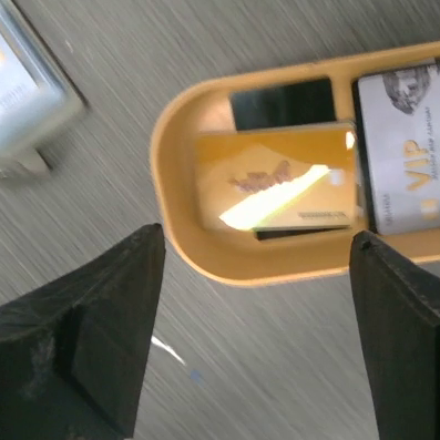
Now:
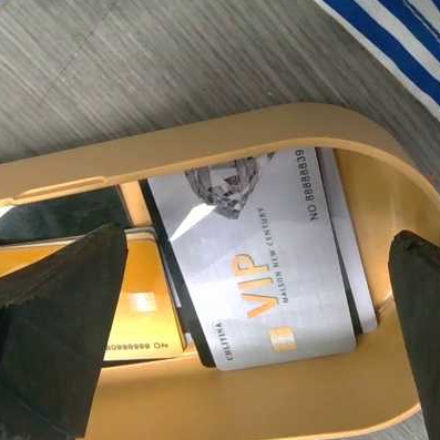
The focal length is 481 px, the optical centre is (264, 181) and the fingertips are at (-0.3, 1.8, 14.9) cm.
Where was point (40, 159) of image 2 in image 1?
[284, 68]
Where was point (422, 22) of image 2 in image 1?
out of view
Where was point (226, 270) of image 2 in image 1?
[398, 152]
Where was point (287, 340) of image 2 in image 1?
[432, 210]
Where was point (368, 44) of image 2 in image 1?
out of view
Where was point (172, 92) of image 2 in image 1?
[382, 30]
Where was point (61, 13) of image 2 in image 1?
out of view
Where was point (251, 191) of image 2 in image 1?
[423, 95]
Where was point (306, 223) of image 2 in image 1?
out of view
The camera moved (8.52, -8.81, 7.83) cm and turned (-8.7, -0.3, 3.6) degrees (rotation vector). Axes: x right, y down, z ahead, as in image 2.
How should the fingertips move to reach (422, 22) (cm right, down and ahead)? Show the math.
In image 1: out of view, so can't triangulate
Depth by eye ≈ 13.1 cm
Right of the camera = (x - centre x) * depth / focal length = (422 - 264) * 13.1 / 481 = 4.3 cm
Down from the camera = (y - centre y) * depth / focal length = (22 - 181) * 13.1 / 481 = -4.3 cm
Offset = (right, down, depth) - fingertips = (4.3, -4.3, 13.1) - (-0.3, 1.8, 14.9) = (4.6, -6.1, -1.8) cm
Between the fingers? no
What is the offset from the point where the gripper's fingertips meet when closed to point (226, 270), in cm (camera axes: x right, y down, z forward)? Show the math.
In image 1: (398, 152)
Lens distortion: small
With the camera's turn undone = (398, 152) rotated by (8.7, 0.3, -3.6) degrees = (399, 69)
Shift in y = 69 - 270 = -201 px
Pixels from centre = 69 - 181 = -112 px
Depth = (focal length * move down - pixels from centre * move ahead) / shift = (481 * (-8.81) - (-112) * 7.83) / (-201) = (-4237.61 - (-876.96)) / (-201) = -3360.65 / (-201) = 16.7 cm
Right of the camera = (x - centre x) * depth / focal length = (226 - 264) * 16.7 / 481 = -1.3 cm
Down from the camera = (y - centre y) * depth / focal length = (270 - 181) * 16.7 / 481 = 3.1 cm
Offset = (right, down, depth) - fingertips = (-1.3, 3.1, 16.7) - (-0.3, 1.8, 14.9) = (-1.0, 1.3, 1.8) cm
Between the fingers? no
